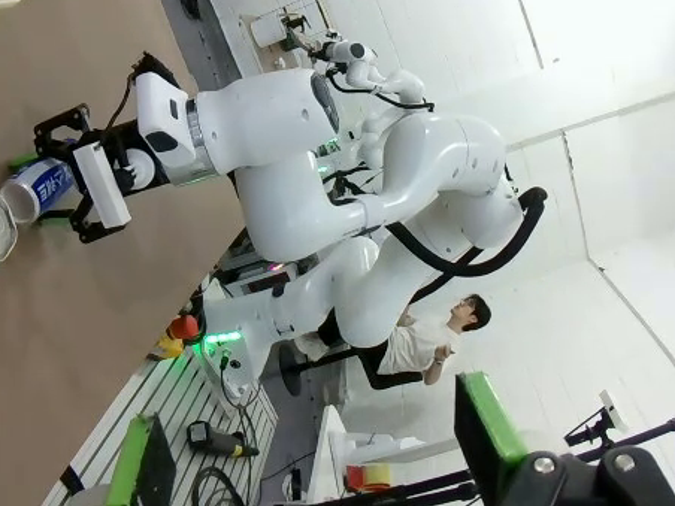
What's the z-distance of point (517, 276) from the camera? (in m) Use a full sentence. From where the picture was taken, point (517, 276) is about 4.90 meters away.
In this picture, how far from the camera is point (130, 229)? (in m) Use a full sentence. From the viewpoint of this photo, point (130, 229) is 0.71 meters away.
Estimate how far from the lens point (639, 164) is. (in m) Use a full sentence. From where the picture was taken, point (639, 164) is about 4.22 meters away.
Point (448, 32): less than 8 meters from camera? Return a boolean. true
